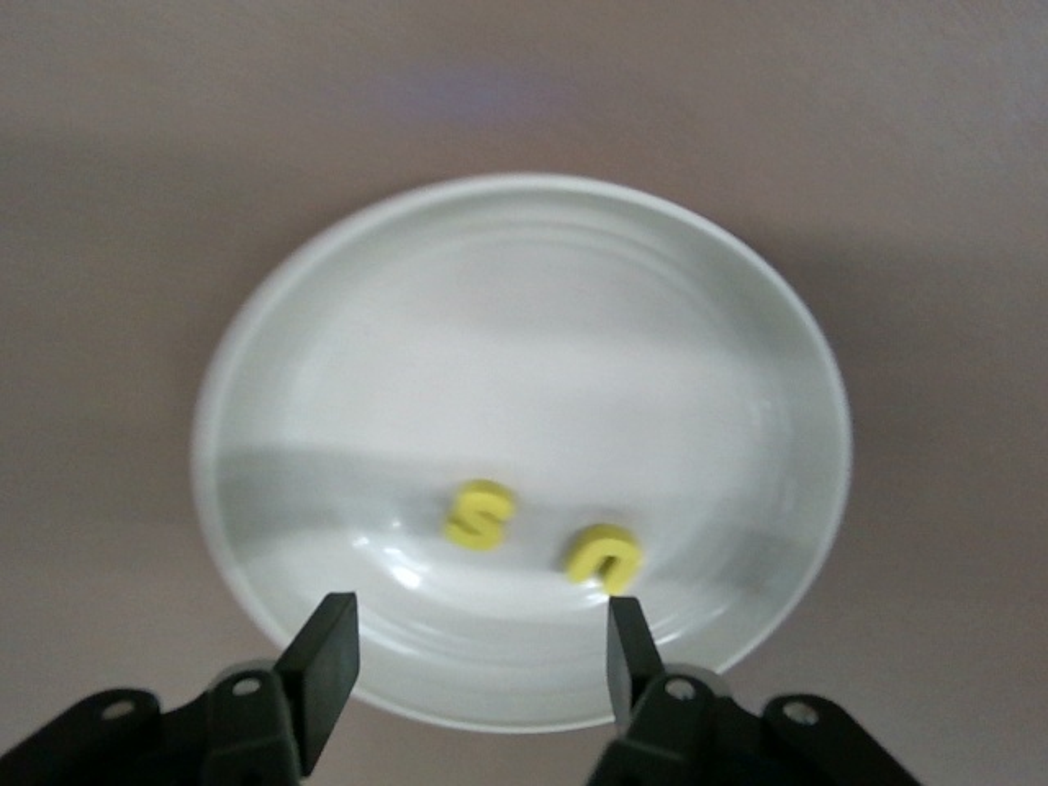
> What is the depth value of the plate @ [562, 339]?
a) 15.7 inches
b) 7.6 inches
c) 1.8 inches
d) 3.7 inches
b
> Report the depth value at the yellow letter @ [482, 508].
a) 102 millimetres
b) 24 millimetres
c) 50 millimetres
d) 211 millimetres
d
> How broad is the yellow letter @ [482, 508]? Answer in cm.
1.7 centimetres
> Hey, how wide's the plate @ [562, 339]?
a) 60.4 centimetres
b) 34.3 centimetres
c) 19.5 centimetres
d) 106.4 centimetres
c
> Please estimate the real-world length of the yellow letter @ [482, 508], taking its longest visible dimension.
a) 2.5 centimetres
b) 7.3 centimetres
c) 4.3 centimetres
a
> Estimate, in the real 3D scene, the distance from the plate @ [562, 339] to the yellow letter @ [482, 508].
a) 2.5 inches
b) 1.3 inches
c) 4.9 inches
a
